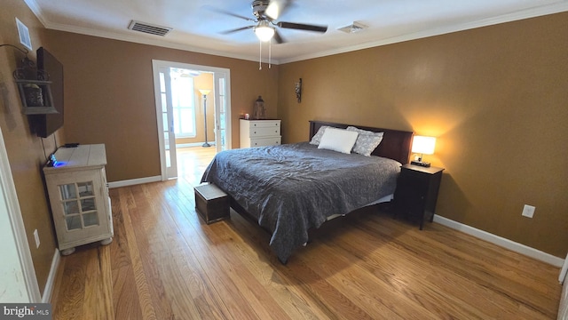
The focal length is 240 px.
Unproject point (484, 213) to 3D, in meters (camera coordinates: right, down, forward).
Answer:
(2.28, 0.61, 2.73)

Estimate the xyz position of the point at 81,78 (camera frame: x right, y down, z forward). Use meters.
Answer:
(-2.91, -1.17, 3.44)

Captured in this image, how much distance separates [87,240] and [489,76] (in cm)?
442

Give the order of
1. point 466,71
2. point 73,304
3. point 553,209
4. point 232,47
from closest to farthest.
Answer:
1. point 73,304
2. point 553,209
3. point 466,71
4. point 232,47

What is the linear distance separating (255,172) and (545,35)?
9.99 feet

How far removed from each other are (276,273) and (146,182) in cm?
321

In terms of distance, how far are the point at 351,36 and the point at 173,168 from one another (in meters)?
3.74

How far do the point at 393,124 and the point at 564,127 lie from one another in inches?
64.9

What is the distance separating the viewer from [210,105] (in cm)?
780

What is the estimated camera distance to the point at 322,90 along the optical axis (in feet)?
14.9

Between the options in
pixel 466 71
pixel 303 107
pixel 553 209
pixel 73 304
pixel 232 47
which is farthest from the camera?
pixel 303 107

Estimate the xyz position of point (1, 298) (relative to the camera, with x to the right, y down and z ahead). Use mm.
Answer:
(-1584, 773, 1342)

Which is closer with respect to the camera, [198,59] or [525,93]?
[525,93]

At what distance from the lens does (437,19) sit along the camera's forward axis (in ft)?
8.59

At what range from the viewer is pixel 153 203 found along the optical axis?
3395mm

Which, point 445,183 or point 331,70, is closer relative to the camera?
point 445,183

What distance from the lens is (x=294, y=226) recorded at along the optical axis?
2111 millimetres

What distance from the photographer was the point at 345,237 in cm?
267

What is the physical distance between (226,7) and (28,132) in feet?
6.66

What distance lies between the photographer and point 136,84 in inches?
152

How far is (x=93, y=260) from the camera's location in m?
2.18

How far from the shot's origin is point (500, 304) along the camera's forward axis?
1815mm

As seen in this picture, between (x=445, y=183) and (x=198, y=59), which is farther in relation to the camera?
(x=198, y=59)
